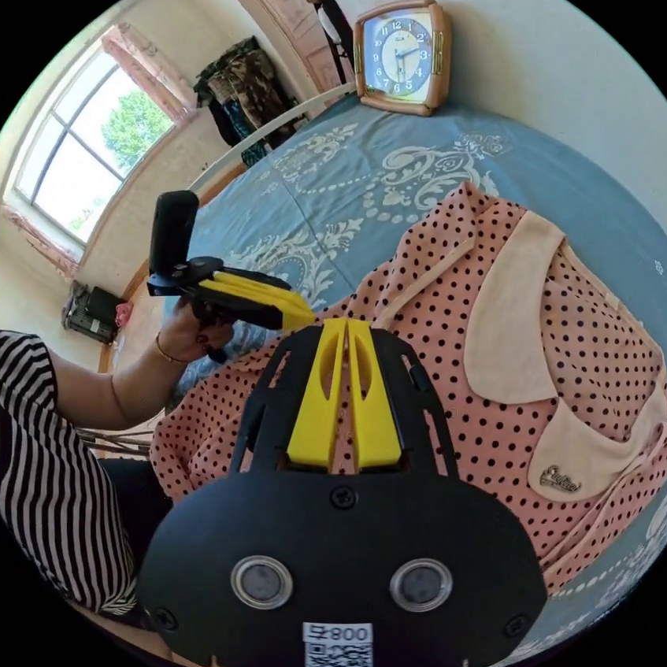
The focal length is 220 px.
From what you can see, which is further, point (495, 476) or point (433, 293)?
point (433, 293)

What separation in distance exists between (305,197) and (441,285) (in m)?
0.385

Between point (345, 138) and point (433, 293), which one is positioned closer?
point (433, 293)

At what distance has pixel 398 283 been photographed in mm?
250

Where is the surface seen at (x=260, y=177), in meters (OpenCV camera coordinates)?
(-0.261, -0.537, 0.632)

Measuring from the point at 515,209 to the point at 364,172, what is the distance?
325 mm

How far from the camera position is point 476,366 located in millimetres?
196

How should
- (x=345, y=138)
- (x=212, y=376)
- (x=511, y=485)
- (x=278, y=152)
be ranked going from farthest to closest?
(x=278, y=152)
(x=345, y=138)
(x=212, y=376)
(x=511, y=485)

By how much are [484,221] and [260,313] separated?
12.21 inches

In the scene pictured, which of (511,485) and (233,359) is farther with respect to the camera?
(233,359)

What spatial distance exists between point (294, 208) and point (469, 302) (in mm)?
421

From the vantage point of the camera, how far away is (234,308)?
0.641 ft

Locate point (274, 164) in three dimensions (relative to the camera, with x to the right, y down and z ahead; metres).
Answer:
(-0.217, -0.593, 0.633)

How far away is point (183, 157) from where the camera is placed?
2.064m

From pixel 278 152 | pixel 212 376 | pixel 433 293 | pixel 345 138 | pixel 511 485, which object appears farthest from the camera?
pixel 278 152

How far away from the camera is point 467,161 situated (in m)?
0.302

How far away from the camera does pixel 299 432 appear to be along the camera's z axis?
67 mm

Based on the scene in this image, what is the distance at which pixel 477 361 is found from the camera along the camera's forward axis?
197mm

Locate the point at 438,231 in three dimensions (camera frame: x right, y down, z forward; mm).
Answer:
(136, -133, 251)

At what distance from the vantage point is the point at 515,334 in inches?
7.37

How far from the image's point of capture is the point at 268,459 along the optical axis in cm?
5.9

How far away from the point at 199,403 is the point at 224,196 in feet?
2.592

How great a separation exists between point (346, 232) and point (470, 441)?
0.353m
